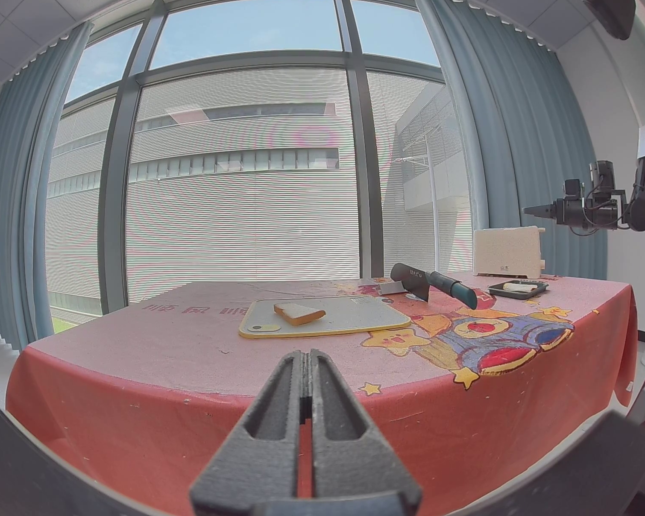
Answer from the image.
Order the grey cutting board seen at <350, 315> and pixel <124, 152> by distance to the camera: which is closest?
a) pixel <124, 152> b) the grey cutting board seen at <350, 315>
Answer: b
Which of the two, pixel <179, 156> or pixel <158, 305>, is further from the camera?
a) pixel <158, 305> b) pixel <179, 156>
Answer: b
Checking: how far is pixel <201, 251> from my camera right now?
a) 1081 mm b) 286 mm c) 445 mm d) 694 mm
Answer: a
